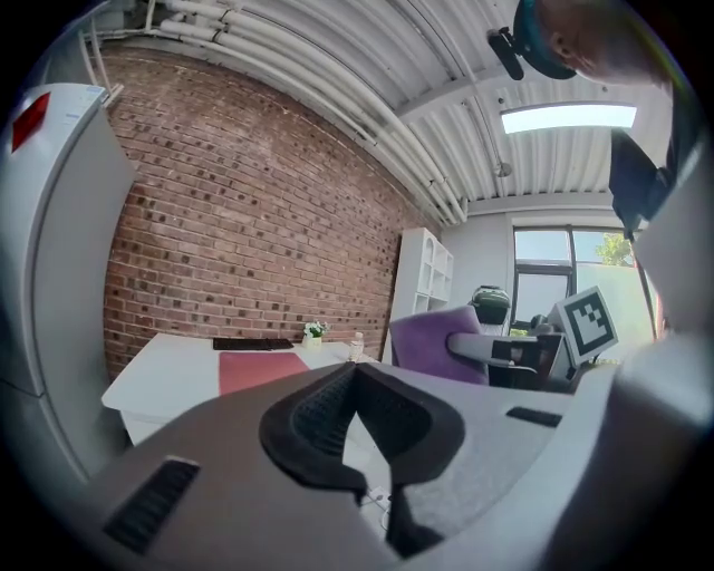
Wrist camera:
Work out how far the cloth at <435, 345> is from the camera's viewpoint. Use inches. About 7.6 in
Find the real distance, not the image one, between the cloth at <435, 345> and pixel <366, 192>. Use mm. About 1568 mm
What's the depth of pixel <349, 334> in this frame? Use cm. About 142.6 cm
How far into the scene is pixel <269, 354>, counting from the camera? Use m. About 0.790 m
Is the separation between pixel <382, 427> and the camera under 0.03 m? No
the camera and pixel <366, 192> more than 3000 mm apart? No
